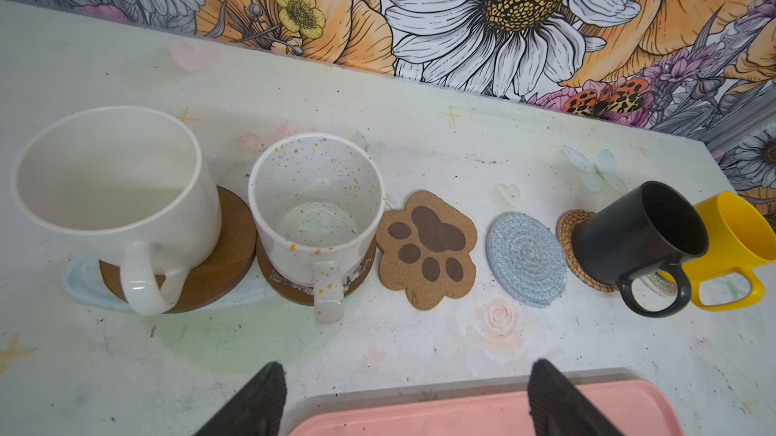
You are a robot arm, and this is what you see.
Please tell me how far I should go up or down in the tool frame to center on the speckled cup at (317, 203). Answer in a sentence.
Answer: For the arm to point straight at the speckled cup at (317, 203), its up/down shift in gripper coordinates is 3.5 cm down.
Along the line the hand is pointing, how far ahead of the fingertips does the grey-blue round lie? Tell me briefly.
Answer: Roughly 22.5 cm.
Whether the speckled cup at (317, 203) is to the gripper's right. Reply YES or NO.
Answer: NO
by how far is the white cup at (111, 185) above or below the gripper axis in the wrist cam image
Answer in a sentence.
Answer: Offset is 1.1 cm up.
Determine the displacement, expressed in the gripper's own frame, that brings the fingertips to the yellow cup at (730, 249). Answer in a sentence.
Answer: In the end effector's own frame, reaching the yellow cup at (730, 249) takes a move of 34.8 cm right, 9.0 cm down and 20.2 cm forward.
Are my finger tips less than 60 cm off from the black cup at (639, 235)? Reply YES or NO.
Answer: YES
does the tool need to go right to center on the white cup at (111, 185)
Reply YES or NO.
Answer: NO
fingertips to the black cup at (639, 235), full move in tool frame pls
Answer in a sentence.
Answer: Using the gripper's own axes, the move from the fingertips to the black cup at (639, 235) is 23.4 cm right, 6.6 cm down and 19.3 cm forward.
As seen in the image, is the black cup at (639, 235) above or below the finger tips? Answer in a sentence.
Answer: In the image, the black cup at (639, 235) is above the finger tips.
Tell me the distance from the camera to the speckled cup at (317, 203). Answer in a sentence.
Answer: The camera is 28.8 cm from the speckled cup at (317, 203).
